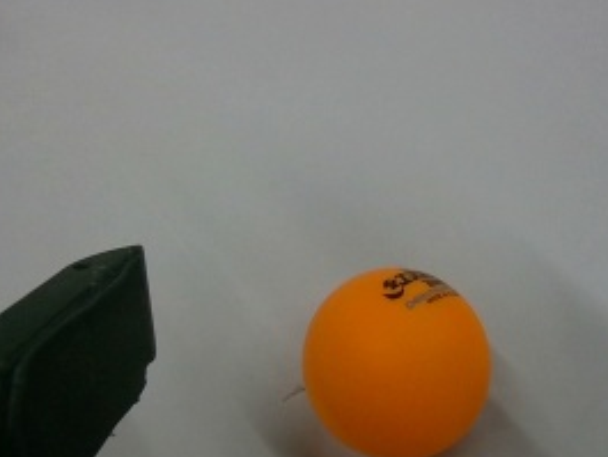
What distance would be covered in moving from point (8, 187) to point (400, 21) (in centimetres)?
15.2

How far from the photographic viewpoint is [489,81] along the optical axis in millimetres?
178

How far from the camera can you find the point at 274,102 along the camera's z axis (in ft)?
0.579

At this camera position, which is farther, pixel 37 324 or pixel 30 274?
pixel 30 274

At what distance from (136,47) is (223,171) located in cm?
7.2

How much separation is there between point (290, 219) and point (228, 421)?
0.193ft

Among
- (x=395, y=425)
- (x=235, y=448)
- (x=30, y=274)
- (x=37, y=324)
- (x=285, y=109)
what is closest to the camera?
(x=37, y=324)

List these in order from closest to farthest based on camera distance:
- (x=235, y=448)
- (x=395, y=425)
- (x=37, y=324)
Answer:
(x=37, y=324) → (x=395, y=425) → (x=235, y=448)

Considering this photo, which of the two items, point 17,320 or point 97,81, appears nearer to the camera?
point 17,320

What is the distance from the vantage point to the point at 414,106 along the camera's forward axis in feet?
0.567

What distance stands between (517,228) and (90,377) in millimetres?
120

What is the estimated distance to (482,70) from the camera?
0.595 ft

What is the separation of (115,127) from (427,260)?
0.112 meters

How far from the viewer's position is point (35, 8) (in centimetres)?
21.1

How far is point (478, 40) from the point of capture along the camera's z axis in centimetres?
19.1

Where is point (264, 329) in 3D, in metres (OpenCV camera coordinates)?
(-0.010, 0.026, 0.132)

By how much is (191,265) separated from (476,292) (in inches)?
3.13

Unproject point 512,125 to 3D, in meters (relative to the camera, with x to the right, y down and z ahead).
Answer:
(0.072, -0.036, 0.166)

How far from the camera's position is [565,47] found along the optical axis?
0.614ft

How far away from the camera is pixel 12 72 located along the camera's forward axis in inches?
7.49

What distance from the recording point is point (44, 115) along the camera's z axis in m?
0.177

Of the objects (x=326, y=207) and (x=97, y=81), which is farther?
(x=97, y=81)

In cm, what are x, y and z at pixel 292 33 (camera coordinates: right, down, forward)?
(-0.4, -7.6, 19.7)
